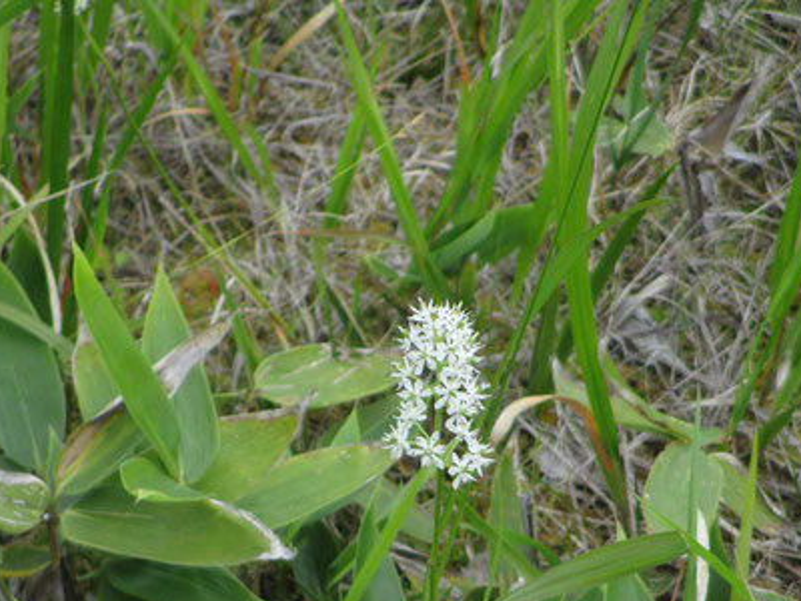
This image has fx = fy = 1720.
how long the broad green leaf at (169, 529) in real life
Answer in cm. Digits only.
8.4

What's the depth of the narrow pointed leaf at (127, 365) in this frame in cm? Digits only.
62.2

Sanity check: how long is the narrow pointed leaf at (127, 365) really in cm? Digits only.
8.6

